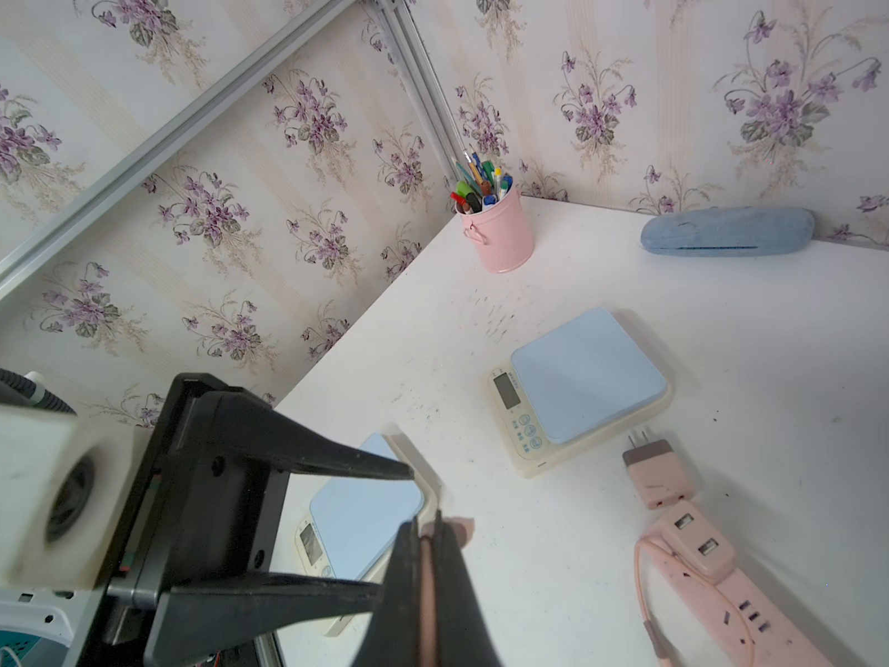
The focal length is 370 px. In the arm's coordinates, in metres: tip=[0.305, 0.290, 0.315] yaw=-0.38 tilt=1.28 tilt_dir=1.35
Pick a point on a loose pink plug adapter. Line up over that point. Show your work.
Loose pink plug adapter: pixel (657, 471)
Spot straight below the gripper: below the image
Gap right in the image ≈ 0.083 m
Gap up in the image ≈ 0.120 m
Image right, in the arm's axes = (cos(yaw), sin(yaw)) = (cos(-0.38), sin(-0.38)) = (0.929, -0.371)
Image up, in the arm's axes = (-sin(yaw), cos(yaw)) = (0.371, 0.929)
Move = gap right × image right + gap up × image up = 0.083 × (0.929, -0.371) + 0.120 × (0.371, 0.929) = (0.122, 0.081) m
Goal = tip + move = (0.305, 0.290) + (0.122, 0.081) = (0.427, 0.371) m
Length of the move = √(0.122² + 0.081²) = 0.146 m
Already lined up (within 0.02 m)? 0.146 ≥ 0.02, so no
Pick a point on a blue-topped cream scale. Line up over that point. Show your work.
Blue-topped cream scale: pixel (578, 381)
Spot straight below the gripper: below the image
Gap right in the image ≈ 0.045 m
Gap up in the image ≈ 0.219 m
Image right, in the arm's axes = (cos(yaw), sin(yaw)) = (cos(-0.38), sin(-0.38)) = (0.929, -0.371)
Image up, in the arm's axes = (-sin(yaw), cos(yaw)) = (0.371, 0.929)
Move = gap right × image right + gap up × image up = 0.045 × (0.929, -0.371) + 0.219 × (0.371, 0.929) = (0.123, 0.187) m
Goal = tip + move = (0.305, 0.290) + (0.123, 0.187) = (0.428, 0.477) m
Length of the move = √(0.123² + 0.187²) = 0.224 m
Already lined up (within 0.02 m)? 0.224 ≥ 0.02, so no
